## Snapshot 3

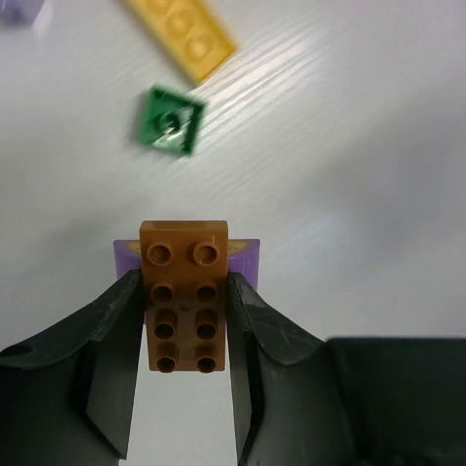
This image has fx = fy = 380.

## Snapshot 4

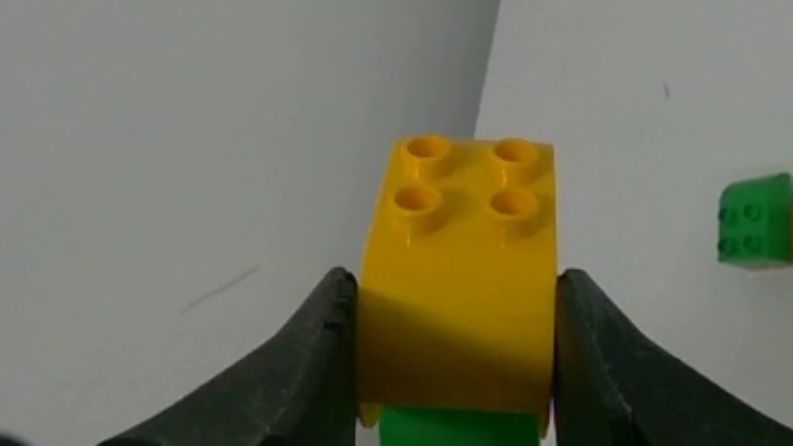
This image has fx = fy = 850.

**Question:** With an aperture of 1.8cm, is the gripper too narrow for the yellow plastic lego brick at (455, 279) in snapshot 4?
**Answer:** Yes

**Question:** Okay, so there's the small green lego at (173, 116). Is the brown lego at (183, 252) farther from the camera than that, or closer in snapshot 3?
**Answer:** closer

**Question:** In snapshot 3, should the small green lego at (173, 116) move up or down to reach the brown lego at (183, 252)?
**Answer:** down

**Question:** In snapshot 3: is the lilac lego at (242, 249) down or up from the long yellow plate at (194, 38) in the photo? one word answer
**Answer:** down

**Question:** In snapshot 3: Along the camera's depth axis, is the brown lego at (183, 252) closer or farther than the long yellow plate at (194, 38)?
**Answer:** closer

